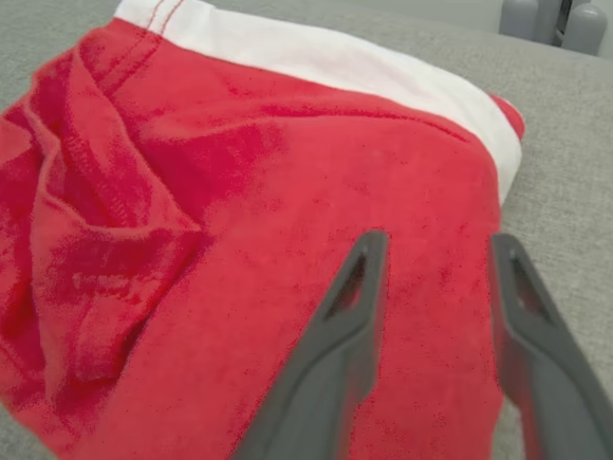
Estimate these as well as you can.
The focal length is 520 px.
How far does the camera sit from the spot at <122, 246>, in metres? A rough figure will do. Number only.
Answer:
0.13
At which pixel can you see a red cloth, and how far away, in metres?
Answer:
<438, 243>, 0.13m
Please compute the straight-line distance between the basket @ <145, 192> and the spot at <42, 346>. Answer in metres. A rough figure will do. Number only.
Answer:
basket not visible
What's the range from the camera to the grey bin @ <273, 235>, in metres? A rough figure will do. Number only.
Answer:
grey bin not found
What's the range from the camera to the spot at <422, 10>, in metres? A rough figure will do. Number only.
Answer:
0.56
